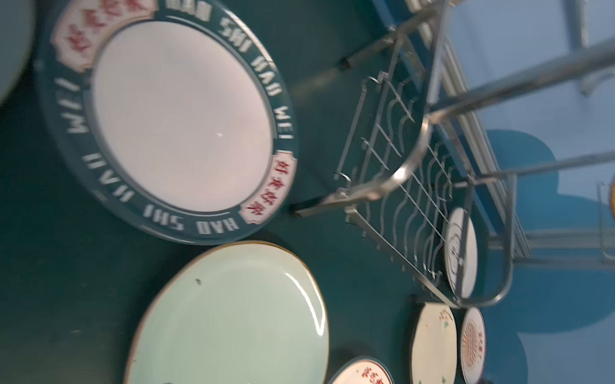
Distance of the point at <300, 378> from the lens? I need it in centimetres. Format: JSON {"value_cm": 29.2}
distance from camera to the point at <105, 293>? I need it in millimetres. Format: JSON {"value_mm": 205}
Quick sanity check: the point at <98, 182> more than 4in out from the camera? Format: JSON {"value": true}
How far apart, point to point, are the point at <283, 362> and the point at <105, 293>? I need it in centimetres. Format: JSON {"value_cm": 17.1}
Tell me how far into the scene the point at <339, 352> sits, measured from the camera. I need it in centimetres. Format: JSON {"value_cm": 35.0}
